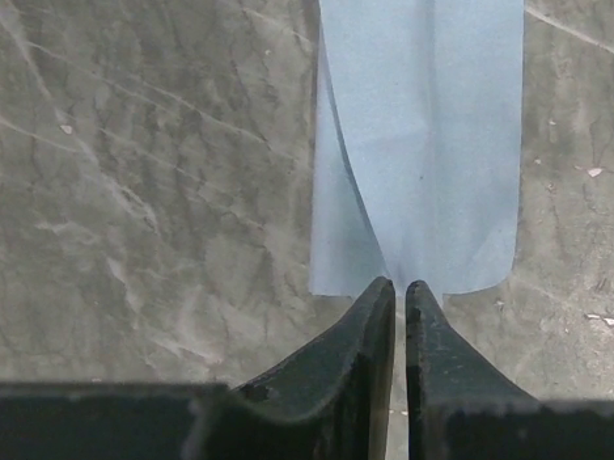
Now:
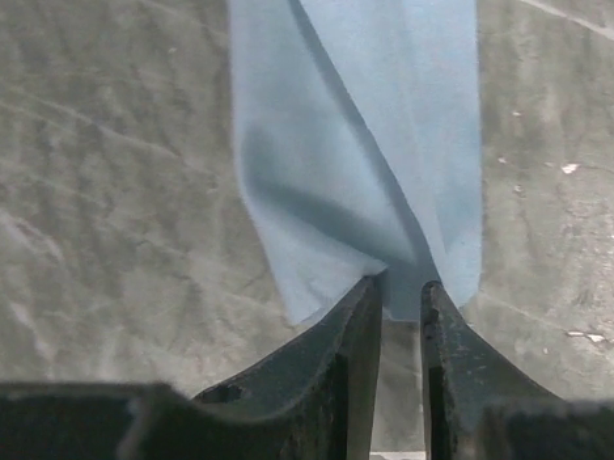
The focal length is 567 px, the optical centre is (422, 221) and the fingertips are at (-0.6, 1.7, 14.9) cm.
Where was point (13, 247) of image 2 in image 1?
[116, 210]
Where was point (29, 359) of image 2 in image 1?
[119, 310]
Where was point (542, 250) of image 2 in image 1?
[568, 241]
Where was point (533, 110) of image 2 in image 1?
[566, 121]
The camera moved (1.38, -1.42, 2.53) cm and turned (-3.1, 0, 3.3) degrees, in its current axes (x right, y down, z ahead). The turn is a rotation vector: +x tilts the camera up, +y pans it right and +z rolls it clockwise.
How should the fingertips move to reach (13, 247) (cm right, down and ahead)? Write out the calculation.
Same point in image 1: (116, 210)
Lens distortion: small
Corrected for the turn = (116, 210) rotated by (3.1, 0, -3.3) degrees = (114, 197)
Shift in x = 114 - 13 = 101 px
Pixels from centre = 114 - 422 = -308 px
Depth = (focal length × move right - pixels from centre × move ahead) / shift = (567 × 1.38 - (-308) × 2.53) / 101 = (782.46 - (-779.24)) / 101 = 1561.7 / 101 = 15.5 cm
Right of the camera ≈ -11.4 cm
Down from the camera ≈ 0.7 cm
From the fingertips = (right, down, depth) - fingertips = (-11.4, 0.7, 15.5) - (-0.6, 1.7, 14.9) = (-10.8, -1.0, 0.6) cm
Would closing now pinch that exact spot? no
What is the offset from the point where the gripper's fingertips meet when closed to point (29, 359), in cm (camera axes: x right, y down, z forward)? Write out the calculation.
Same point in image 1: (119, 310)
Lens distortion: small
Corrected for the turn = (119, 310) rotated by (3.1, 0, -3.3) degrees = (126, 296)
Shift in x = 126 - 29 = 97 px
Pixels from centre = 126 - 422 = -296 px
Depth = (focal length × move right - pixels from centre × move ahead) / shift = (567 × 1.38 - (-296) × 2.53) / 97 = (782.46 - (-748.88)) / 97 = 1531.34 / 97 = 15.8 cm
Right of the camera ≈ -11.1 cm
Down from the camera ≈ 3.9 cm
From the fingertips = (right, down, depth) - fingertips = (-11.1, 3.9, 15.8) - (-0.6, 1.7, 14.9) = (-10.5, 2.2, 0.9) cm
Would closing now pinch that exact spot? no
